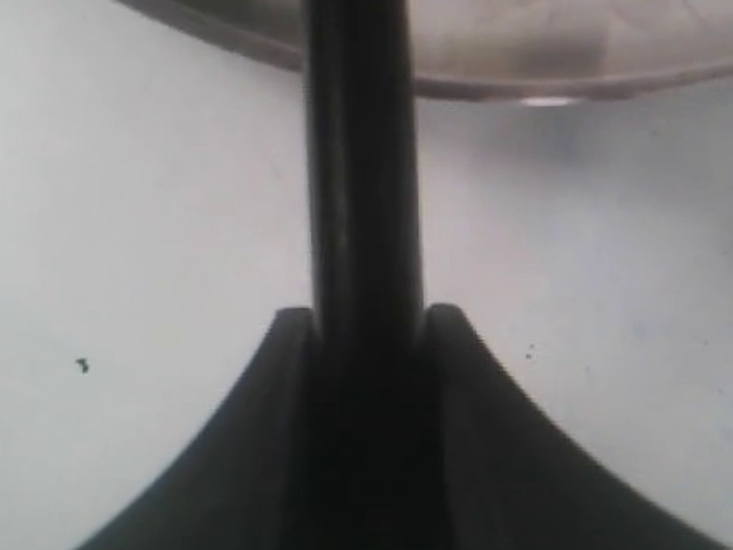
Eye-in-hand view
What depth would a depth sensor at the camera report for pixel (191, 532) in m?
0.07 meters

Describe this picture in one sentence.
A blurry close-up shows a dark, rod-like object held upright between dark gripper fingers, over a white surface with a few dark specks and part of a round-edged, shiny object at the top.

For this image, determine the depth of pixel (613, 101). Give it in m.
0.15 meters

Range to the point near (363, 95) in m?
0.10 meters

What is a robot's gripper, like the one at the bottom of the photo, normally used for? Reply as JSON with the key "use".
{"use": "grasping and holding objects"}

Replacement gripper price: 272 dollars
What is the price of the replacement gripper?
272 dollars

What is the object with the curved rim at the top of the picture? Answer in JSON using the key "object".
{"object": "a round, shiny item that looks like a plate or dish, only partly in view"}

